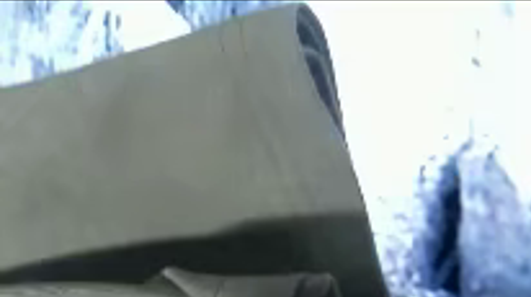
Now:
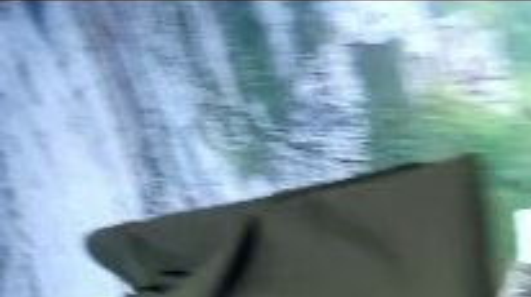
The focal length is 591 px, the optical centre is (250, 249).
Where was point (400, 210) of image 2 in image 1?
out of view
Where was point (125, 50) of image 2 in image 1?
out of view
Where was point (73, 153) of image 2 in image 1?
out of view
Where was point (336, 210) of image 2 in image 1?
out of view
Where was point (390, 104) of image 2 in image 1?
out of view
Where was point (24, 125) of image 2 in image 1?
out of view
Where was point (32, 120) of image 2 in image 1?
out of view
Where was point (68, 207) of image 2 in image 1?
out of view
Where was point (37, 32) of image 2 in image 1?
out of view
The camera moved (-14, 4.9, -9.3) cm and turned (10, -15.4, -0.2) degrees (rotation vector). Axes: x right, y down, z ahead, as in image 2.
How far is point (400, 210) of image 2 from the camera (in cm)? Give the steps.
Match in image 1: out of view, so can't triangulate
Depth ≈ 36.0 cm
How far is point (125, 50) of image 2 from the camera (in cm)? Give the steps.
Match in image 1: out of view, so can't triangulate
Depth ≈ 49.9 cm
